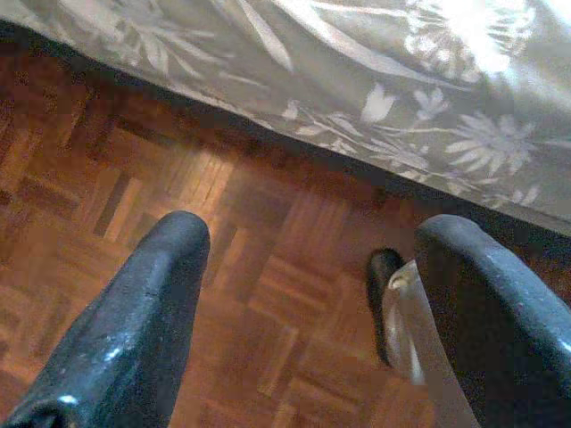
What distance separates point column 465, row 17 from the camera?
That's 246 mm.
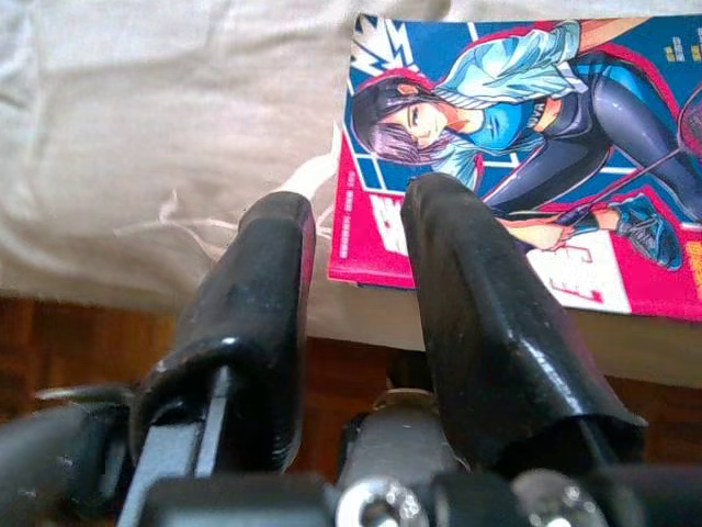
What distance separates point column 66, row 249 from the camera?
That's 282 mm.
